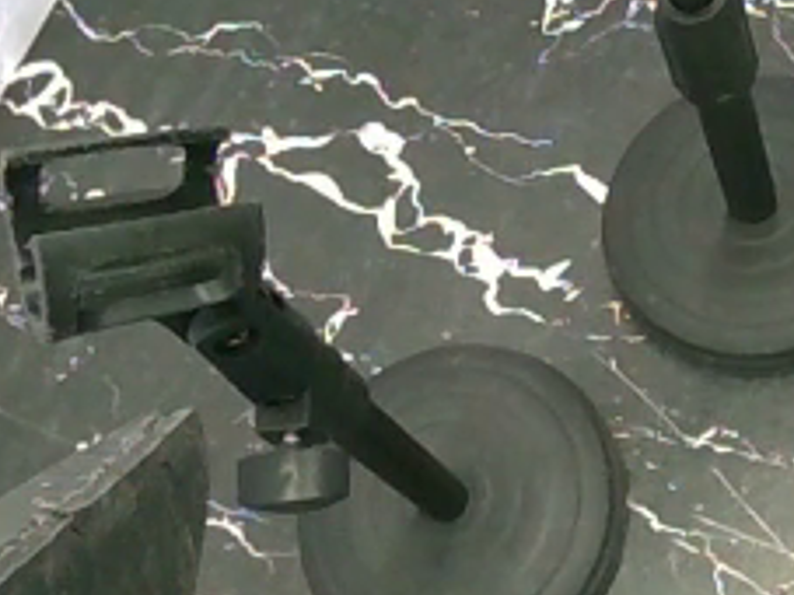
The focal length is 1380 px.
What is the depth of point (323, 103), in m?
0.554
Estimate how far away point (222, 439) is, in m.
0.508
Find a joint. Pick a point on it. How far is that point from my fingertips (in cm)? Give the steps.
Where the fingertips would meet: at (530, 452), depth ≈ 14.9 cm
Joint: at (708, 43), depth ≈ 35.8 cm
Ahead = object depth - fingertip depth = 35.8 - 14.9 = 20.9 cm
Right of the fingertips ≈ 4.4 cm
Down from the fingertips ≈ -8.1 cm
Total distance = √(ahead² + right² + down²) = √(20.9² + 4.4² + (-8.1)²) = 22.8 cm
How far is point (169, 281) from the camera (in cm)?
27.2
